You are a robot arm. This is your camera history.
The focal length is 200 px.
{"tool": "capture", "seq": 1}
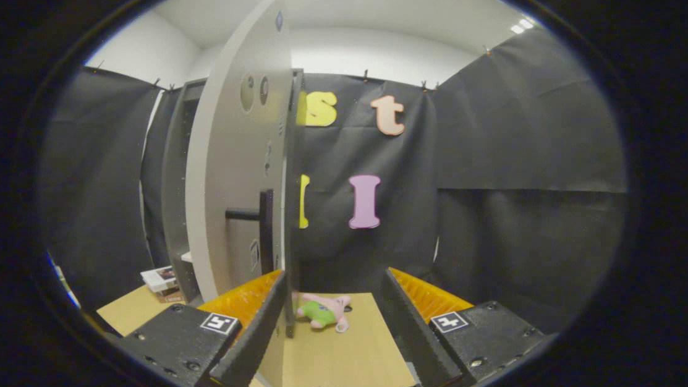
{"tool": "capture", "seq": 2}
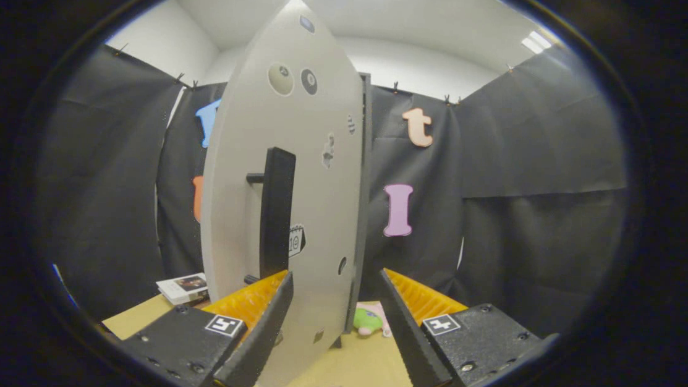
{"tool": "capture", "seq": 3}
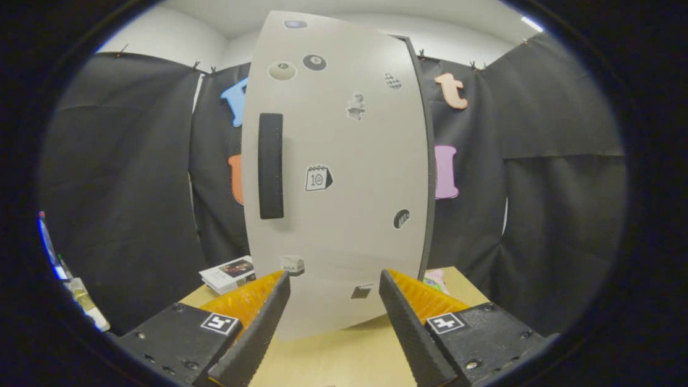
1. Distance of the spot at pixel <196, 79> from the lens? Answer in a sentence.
Seen from the camera, the spot at pixel <196, 79> lies at a depth of 30.3 inches.
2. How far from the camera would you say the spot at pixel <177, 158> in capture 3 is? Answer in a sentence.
The camera sees the spot at pixel <177, 158> in capture 3 at a depth of 30.4 inches.
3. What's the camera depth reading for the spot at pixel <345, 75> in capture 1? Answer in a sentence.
The camera sees the spot at pixel <345, 75> in capture 1 at a depth of 38.5 inches.
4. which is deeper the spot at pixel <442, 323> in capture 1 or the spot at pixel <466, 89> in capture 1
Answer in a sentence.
Comparing the spot at pixel <466, 89> in capture 1 and the spot at pixel <442, 323> in capture 1, the more distant object is the spot at pixel <466, 89> in capture 1.
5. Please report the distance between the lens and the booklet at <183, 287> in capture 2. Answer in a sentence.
The camera sees the booklet at <183, 287> in capture 2 at a depth of 19.7 inches.
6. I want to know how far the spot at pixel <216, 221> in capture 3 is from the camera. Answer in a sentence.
The camera sees the spot at pixel <216, 221> in capture 3 at a depth of 35.7 inches.
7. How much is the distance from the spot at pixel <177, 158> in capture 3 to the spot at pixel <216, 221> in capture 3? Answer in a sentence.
Taking depth into account, the spot at pixel <177, 158> in capture 3 and the spot at pixel <216, 221> in capture 3 are 18.3 inches apart.
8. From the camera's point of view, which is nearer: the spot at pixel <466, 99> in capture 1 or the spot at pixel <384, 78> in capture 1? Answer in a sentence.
The nearer to the camera, of the spot at pixel <466, 99> in capture 1 and the spot at pixel <384, 78> in capture 1, is the spot at pixel <466, 99> in capture 1.
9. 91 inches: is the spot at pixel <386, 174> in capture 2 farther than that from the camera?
No
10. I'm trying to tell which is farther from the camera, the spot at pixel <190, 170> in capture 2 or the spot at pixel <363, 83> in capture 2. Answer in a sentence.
Of the spot at pixel <190, 170> in capture 2 and the spot at pixel <363, 83> in capture 2, the more remote from the camera is the spot at pixel <190, 170> in capture 2.
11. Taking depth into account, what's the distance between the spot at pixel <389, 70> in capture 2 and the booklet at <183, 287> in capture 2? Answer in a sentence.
In the real scene, the spot at pixel <389, 70> in capture 2 and the booklet at <183, 287> in capture 2 are separated by 73.2 inches, point to point.
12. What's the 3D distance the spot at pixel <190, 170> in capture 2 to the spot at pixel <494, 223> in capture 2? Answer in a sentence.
distance from the spot at pixel <190, 170> in capture 2 to the spot at pixel <494, 223> in capture 2 is roughly 65.5 inches
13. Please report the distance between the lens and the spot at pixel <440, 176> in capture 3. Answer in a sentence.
From the lens, the spot at pixel <440, 176> in capture 3 is about 36.2 inches away.
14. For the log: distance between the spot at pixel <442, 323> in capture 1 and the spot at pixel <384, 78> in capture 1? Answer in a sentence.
The 3D distance between the spot at pixel <442, 323> in capture 1 and the spot at pixel <384, 78> in capture 1 comes to 52.5 inches.
